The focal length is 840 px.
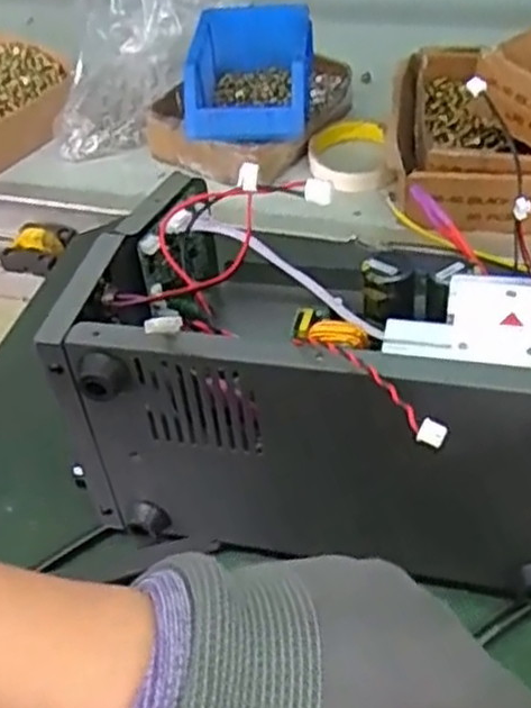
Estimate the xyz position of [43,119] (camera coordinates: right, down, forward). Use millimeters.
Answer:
(-223, -235, 832)

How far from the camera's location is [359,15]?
971 mm

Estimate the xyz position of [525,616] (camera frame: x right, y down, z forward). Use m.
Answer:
(0.144, 0.145, 0.467)

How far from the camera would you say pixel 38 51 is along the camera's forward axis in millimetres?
896

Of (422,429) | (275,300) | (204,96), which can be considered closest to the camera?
(422,429)

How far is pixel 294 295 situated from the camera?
587mm

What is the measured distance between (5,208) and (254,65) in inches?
11.27

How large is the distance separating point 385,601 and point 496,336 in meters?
0.208

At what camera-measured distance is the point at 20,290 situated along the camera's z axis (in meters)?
0.791

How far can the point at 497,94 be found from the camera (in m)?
0.651

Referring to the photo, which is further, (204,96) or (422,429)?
(204,96)

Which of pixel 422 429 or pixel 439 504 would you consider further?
pixel 439 504

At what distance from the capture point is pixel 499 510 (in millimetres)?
422

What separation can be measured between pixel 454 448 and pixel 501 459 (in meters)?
0.022

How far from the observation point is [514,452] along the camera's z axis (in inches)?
15.25

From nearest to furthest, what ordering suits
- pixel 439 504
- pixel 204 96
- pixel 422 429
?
pixel 422 429 < pixel 439 504 < pixel 204 96

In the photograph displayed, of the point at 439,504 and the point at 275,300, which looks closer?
the point at 439,504

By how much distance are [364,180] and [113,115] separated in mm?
282

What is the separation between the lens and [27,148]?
2.807 feet

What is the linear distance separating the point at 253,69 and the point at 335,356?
0.545 meters

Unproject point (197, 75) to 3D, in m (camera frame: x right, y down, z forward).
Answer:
(-0.063, -0.255, 0.762)

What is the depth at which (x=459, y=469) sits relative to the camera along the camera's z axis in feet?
1.328

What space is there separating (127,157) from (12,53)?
22.6cm
